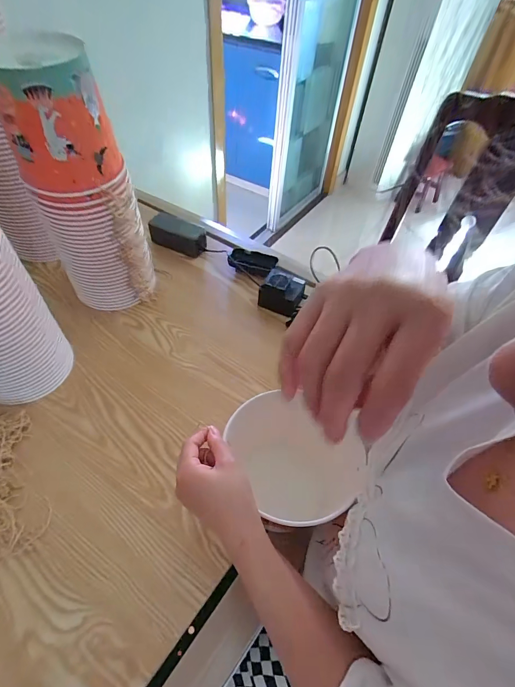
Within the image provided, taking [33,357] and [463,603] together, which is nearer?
[463,603]

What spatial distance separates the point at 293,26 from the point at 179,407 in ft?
5.984

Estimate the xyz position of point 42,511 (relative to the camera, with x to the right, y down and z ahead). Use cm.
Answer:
(-30.0, 23.4, 41.0)

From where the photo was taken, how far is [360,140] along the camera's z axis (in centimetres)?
257.1

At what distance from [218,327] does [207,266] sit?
0.644 feet

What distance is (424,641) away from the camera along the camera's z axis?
181mm

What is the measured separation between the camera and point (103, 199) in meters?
0.549

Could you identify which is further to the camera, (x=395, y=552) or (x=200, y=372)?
(x=200, y=372)

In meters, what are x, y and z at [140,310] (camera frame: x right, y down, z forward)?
(-0.244, -0.057, 0.687)

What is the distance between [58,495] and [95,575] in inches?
4.93

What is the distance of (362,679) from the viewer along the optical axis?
22.5cm

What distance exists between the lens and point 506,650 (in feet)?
0.489

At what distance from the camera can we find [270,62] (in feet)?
7.734

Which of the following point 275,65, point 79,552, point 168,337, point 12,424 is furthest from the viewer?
point 275,65

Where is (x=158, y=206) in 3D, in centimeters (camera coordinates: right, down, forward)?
(-28.1, -36.0, 98.2)

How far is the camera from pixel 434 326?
0.159 meters

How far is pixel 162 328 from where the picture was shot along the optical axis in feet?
2.163

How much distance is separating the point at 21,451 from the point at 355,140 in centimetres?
275.2

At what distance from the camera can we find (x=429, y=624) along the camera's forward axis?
0.184 meters

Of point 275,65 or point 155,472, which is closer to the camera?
point 155,472

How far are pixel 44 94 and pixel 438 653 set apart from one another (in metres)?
0.660

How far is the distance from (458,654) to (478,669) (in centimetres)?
1.2

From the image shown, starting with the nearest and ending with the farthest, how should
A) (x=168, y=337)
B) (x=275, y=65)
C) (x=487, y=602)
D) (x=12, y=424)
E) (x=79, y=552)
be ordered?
(x=487, y=602) → (x=79, y=552) → (x=12, y=424) → (x=168, y=337) → (x=275, y=65)
